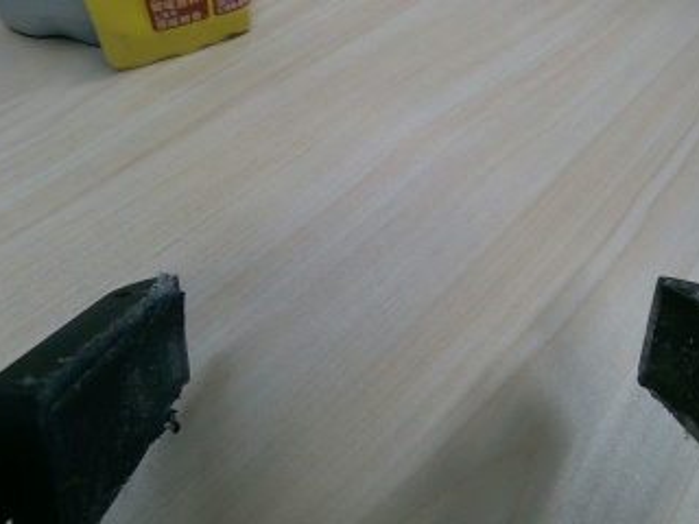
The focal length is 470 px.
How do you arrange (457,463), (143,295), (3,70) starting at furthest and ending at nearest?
(3,70) → (457,463) → (143,295)

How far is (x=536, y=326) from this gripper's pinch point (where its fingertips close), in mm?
34

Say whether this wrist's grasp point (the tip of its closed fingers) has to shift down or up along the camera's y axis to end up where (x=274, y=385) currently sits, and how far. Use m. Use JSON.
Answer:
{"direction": "down", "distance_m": 0.021}

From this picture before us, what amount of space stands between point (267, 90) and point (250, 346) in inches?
3.24

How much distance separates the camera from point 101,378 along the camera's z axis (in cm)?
6.3

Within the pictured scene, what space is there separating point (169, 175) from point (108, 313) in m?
0.07

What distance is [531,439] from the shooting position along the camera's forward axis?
0.10m

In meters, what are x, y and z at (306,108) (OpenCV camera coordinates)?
(-0.013, -0.047, 0.146)

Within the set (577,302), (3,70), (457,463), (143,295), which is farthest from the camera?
(3,70)

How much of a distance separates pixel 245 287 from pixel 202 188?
32 millimetres

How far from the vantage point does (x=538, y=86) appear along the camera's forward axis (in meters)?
0.16

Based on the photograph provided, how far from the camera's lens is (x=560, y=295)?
0.12 meters

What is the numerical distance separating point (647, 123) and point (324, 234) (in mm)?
119

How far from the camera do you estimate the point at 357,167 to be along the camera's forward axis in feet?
0.45

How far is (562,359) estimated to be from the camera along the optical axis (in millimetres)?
114

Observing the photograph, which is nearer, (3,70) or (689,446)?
(689,446)

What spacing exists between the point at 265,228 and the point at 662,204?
0.389 feet

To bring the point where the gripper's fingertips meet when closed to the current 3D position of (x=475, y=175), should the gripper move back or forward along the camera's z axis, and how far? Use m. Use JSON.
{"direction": "forward", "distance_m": 0.027}

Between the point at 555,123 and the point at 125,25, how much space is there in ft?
0.43

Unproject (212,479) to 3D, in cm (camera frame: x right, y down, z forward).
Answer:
(-2.8, 4.4, 9.7)

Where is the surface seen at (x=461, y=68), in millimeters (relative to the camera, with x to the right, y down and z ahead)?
(39, -66, 160)

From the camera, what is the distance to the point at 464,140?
14.5 centimetres

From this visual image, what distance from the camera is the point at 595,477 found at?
10.1cm

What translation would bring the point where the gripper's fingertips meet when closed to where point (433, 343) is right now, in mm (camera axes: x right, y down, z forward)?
(5, 13, 1)

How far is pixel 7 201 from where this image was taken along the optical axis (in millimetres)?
123

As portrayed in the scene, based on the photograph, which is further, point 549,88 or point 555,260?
point 549,88

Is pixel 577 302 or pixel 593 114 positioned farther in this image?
pixel 593 114
